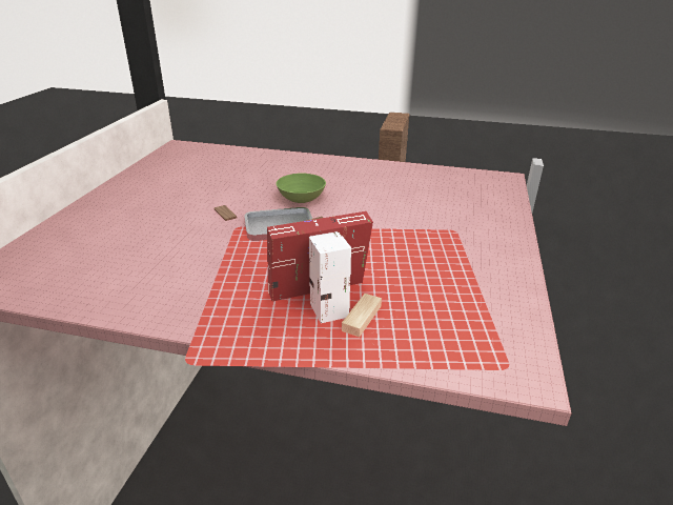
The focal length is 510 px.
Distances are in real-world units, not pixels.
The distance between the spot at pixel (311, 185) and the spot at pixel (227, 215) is 24.0 cm.
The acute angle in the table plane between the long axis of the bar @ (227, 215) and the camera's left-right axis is 57°.
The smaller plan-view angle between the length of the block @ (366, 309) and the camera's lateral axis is 63°.
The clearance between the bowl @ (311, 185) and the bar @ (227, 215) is 12.5 cm.
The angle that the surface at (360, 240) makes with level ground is 78°.
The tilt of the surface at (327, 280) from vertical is 0°.
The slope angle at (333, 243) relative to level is 0°.
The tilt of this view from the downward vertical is 59°.
